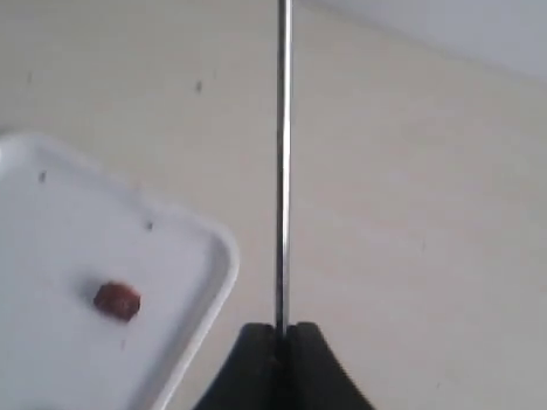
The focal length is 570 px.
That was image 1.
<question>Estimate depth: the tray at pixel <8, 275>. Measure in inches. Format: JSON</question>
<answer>{"answer_in": 14.0}</answer>
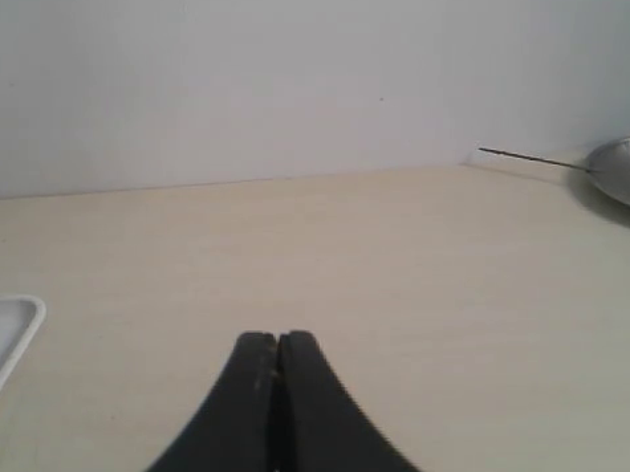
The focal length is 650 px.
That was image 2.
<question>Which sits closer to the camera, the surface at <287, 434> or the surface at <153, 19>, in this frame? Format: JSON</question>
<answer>{"answer": "surface at <287, 434>"}</answer>
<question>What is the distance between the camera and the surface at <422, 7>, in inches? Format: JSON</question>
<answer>{"answer_in": 23.2}</answer>
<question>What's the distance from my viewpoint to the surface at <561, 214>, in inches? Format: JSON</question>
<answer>{"answer_in": 23.5}</answer>
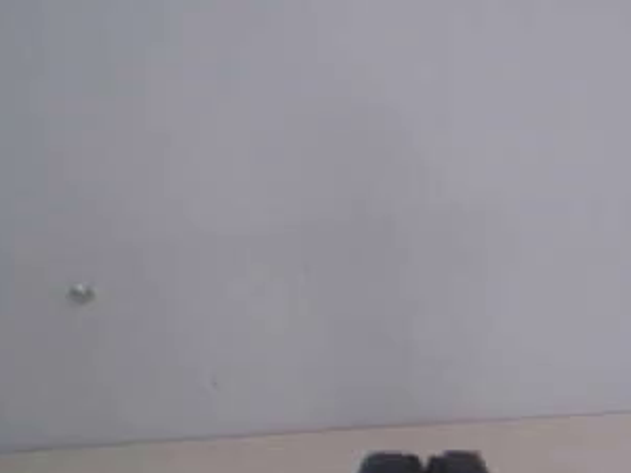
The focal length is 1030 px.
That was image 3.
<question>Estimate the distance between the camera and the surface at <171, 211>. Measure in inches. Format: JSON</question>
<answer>{"answer_in": 27.5}</answer>
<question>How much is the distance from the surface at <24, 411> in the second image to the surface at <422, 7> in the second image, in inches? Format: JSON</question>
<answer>{"answer_in": 18.0}</answer>
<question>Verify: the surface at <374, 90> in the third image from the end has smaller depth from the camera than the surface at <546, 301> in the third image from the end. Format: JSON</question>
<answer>{"answer": false}</answer>
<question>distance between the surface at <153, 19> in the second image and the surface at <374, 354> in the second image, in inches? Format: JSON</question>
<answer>{"answer_in": 13.9}</answer>
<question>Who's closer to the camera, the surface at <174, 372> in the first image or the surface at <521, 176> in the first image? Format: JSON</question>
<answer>{"answer": "surface at <174, 372> in the first image"}</answer>
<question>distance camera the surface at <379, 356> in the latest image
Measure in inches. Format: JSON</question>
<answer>{"answer_in": 27.6}</answer>
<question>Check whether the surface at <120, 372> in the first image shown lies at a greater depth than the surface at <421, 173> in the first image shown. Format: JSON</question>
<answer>{"answer": false}</answer>
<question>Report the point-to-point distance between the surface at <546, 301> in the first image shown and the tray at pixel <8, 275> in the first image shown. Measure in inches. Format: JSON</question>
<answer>{"answer_in": 13.1}</answer>
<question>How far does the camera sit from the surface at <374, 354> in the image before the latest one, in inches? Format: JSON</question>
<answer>{"answer_in": 17.3}</answer>
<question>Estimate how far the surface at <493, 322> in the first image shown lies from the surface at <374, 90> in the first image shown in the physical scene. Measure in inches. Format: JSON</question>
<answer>{"answer_in": 7.4}</answer>
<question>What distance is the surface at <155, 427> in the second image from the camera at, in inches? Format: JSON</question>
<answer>{"answer_in": 15.4}</answer>
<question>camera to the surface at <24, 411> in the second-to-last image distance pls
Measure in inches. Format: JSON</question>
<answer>{"answer_in": 15.9}</answer>
